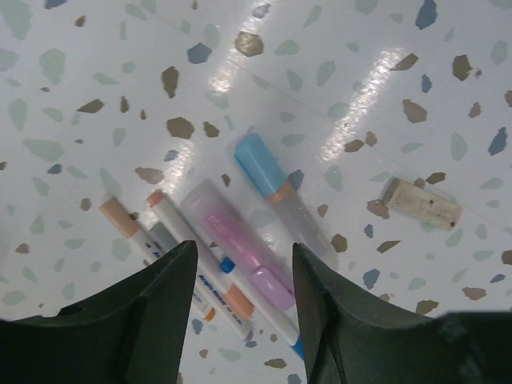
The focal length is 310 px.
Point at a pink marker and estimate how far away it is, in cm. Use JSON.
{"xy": [205, 203], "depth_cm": 23.0}
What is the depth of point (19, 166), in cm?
22.1
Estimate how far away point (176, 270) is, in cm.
10.4
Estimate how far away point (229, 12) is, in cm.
19.3
